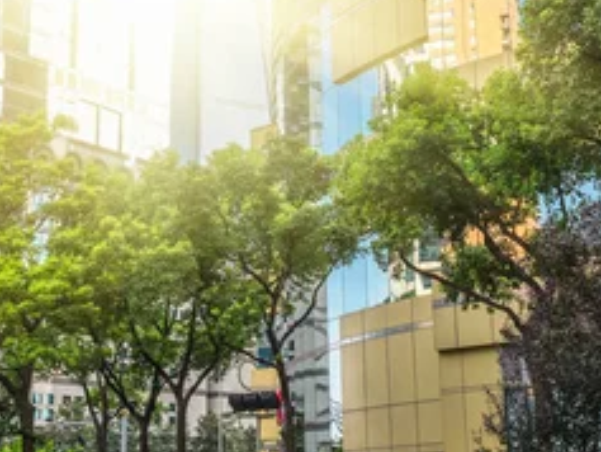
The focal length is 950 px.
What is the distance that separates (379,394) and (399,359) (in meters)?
1.62

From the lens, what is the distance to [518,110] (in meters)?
16.5

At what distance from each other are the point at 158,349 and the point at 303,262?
19.7 ft

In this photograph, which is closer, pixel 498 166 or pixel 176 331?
pixel 498 166

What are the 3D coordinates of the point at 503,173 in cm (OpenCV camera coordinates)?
(357, -91, 1661)

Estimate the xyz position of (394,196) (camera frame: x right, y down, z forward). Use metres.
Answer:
(1.87, -0.58, 18.80)

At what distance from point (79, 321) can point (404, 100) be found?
30.6ft

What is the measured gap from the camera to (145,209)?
23226 millimetres

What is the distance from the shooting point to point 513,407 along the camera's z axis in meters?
13.3

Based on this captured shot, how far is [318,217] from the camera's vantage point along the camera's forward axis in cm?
2187

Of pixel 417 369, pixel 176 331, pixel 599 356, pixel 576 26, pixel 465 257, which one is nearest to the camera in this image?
pixel 599 356

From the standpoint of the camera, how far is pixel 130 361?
30228mm

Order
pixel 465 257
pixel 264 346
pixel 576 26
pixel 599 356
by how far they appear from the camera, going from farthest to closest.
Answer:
pixel 264 346 → pixel 465 257 → pixel 576 26 → pixel 599 356

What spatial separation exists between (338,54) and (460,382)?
46.9ft

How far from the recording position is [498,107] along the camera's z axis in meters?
17.2

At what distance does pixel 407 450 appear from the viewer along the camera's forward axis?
32658 mm

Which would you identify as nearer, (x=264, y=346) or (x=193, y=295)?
(x=193, y=295)

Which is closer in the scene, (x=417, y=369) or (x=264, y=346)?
(x=417, y=369)

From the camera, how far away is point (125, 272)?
2178cm

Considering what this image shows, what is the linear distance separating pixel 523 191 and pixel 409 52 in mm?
17734

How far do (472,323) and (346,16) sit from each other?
1400 cm

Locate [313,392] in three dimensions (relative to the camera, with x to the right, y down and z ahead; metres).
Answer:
(0.72, 8.98, 51.47)

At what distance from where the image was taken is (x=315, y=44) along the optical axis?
42903mm
